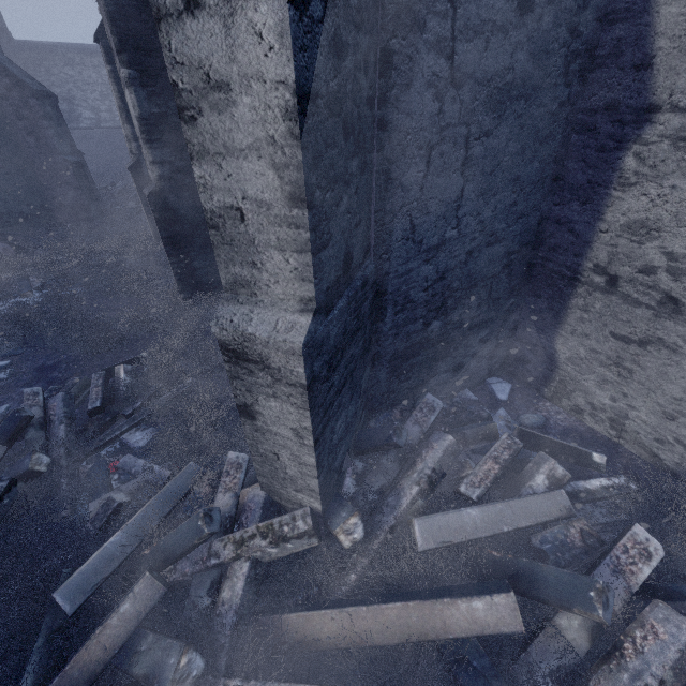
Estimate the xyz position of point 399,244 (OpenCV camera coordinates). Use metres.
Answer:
(0.48, -0.84, 2.95)

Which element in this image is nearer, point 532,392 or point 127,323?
point 532,392

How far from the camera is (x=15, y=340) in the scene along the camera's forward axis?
5980mm

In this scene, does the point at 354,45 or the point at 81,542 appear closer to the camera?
the point at 354,45

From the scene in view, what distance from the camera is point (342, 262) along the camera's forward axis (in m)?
2.21

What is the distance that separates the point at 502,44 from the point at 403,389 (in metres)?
3.17

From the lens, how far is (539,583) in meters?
2.30

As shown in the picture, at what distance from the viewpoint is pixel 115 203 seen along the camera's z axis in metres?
14.1

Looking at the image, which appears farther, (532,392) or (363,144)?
(532,392)

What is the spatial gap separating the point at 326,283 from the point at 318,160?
24.9 inches

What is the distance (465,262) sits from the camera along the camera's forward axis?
3.51m

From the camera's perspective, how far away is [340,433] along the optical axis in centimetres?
280

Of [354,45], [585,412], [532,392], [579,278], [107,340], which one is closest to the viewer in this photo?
[354,45]

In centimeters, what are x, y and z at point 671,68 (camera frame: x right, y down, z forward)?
(262, -220, 274)

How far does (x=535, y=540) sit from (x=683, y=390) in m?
2.17

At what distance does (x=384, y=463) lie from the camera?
3.37 meters

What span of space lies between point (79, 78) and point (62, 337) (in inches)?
1500

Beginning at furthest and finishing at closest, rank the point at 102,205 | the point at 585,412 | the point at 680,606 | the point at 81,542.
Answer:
the point at 102,205
the point at 585,412
the point at 81,542
the point at 680,606

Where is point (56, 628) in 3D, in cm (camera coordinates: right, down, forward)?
(-205, 204, 245)

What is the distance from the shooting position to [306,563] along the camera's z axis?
2.90 metres

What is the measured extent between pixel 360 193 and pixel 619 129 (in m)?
2.70

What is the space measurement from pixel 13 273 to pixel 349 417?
32.2 ft

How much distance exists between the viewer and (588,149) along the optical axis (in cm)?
337
